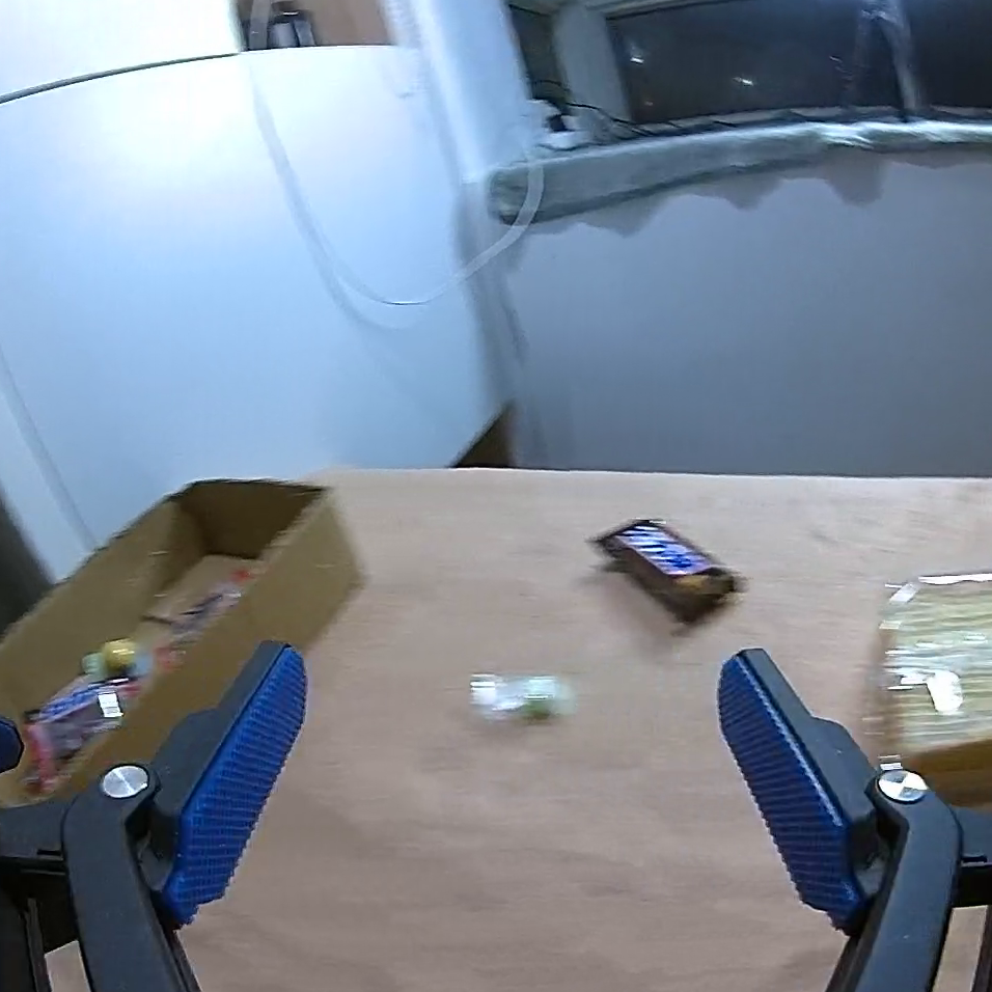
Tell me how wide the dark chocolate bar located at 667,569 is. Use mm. Just about 34 mm.
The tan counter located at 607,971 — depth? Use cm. Depth: 16.1 cm.
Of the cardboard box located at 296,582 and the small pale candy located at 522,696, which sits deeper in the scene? That's the cardboard box.
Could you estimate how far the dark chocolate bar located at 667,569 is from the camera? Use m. 0.302 m.
